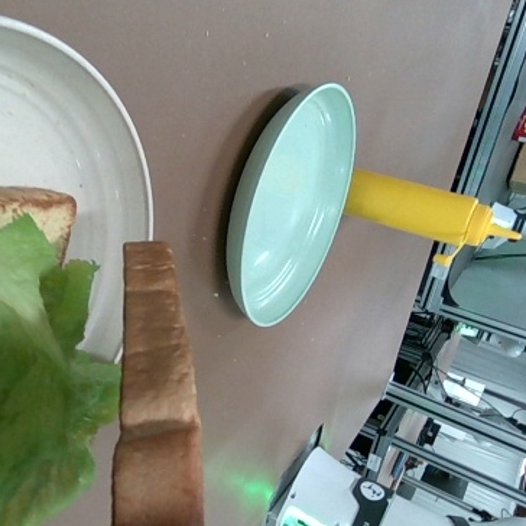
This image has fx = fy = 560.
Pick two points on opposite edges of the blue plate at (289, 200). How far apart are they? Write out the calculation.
Actual size ~ 18.7 cm
Edges: (250, 319), (328, 84)
Apparent size = sqrt((328 - 250)**2 + (319 - 84)**2) = 248 px
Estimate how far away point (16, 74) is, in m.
0.204
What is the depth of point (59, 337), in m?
0.218
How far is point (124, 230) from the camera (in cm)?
28.7
